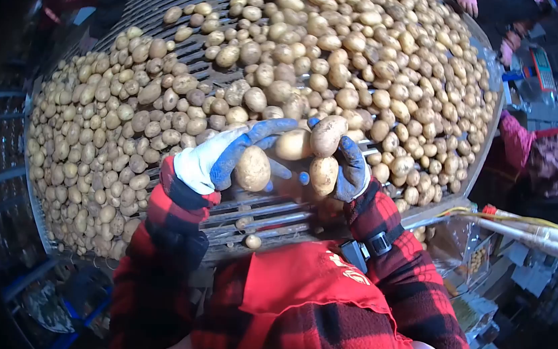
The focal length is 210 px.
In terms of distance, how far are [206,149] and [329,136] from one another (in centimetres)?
16.4

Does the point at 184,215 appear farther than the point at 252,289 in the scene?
Yes

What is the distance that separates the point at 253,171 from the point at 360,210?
0.190 m

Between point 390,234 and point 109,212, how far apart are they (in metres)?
0.692

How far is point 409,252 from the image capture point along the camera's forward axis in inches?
10.90

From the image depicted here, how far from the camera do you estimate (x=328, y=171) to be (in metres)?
0.305

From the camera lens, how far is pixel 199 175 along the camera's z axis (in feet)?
0.845

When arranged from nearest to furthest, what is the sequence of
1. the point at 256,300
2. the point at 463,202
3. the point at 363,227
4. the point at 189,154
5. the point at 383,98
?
the point at 256,300, the point at 189,154, the point at 363,227, the point at 383,98, the point at 463,202

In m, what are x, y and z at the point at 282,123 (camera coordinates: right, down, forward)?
(0.005, -0.076, 0.304)

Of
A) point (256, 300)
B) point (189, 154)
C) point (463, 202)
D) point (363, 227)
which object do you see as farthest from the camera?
point (463, 202)

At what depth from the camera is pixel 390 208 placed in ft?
1.020

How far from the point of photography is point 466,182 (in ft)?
1.540

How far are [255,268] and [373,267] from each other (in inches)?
7.92

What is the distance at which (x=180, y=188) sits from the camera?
248 millimetres

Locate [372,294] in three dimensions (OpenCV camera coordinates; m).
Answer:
(0.103, 0.135, 0.184)

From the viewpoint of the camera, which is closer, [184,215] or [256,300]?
[256,300]

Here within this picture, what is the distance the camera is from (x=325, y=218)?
1.569 ft

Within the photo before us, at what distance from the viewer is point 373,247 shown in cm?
30.8

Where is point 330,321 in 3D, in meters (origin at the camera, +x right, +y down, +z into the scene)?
(0.048, 0.144, 0.158)

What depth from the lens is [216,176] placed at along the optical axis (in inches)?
10.48

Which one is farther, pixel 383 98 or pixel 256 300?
pixel 383 98

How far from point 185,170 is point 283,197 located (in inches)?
10.52

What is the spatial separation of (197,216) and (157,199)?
0.067 m
